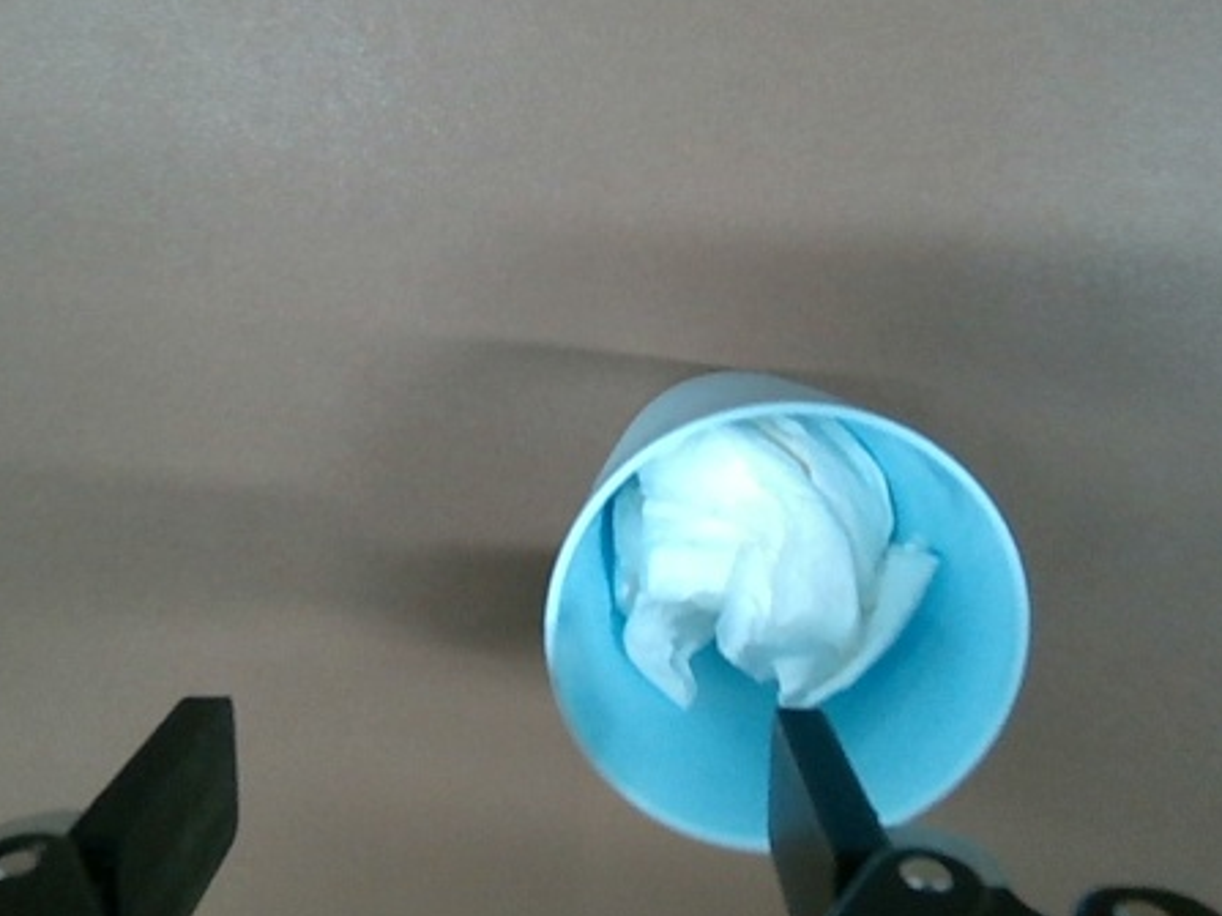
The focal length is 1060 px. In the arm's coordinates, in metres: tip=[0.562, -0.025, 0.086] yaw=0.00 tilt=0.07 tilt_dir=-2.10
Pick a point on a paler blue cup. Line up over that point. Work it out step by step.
Paler blue cup: pixel (939, 660)
Spot straight below the gripper: (540, 577)
Error right in the picture ≈ 0.077 m
Error up in the picture ≈ 0.004 m
Picture right, in the arm's axes = (cos(yaw), sin(yaw)) = (cos(0.00), sin(0.00)) = (1.000, 0.000)
Picture up, in the arm's axes = (-sin(yaw), cos(yaw)) = (0.000, 1.000)
Move = error right × picture right + error up × picture up = 0.077 × (1.000, 0.000) + 0.004 × (0.000, 1.000) = (0.077, 0.004) m
Target = tip + move = (0.562, -0.025) + (0.077, 0.004) = (0.639, -0.021) m
Length of the move = √(0.077² + 0.004²) = 0.077 m
Lined up to begin with (within 0.02 m)? 0.077 ≥ 0.02, so no
